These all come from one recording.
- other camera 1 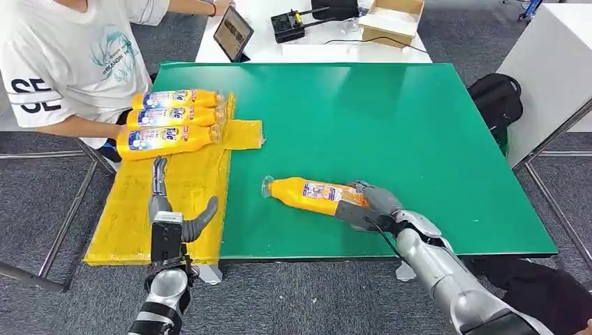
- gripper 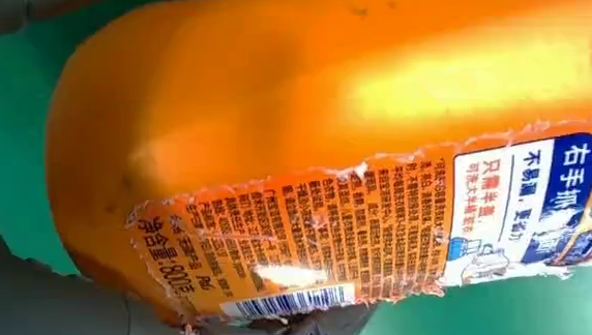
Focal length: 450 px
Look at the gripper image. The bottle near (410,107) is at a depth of 85mm.
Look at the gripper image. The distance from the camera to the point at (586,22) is 84mm.
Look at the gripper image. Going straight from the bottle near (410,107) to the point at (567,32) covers 30mm.
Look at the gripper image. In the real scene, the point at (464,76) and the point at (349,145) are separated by 24mm, point to point.
